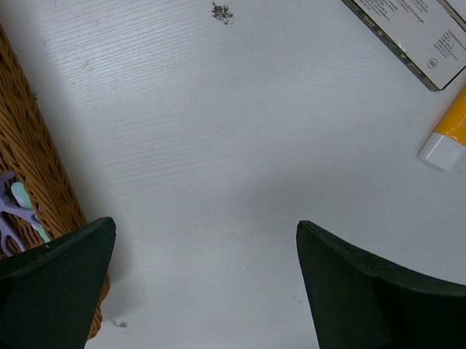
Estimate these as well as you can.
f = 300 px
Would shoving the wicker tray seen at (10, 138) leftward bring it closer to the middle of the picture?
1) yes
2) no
2)
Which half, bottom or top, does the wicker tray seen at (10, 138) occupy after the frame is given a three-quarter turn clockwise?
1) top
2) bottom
2)
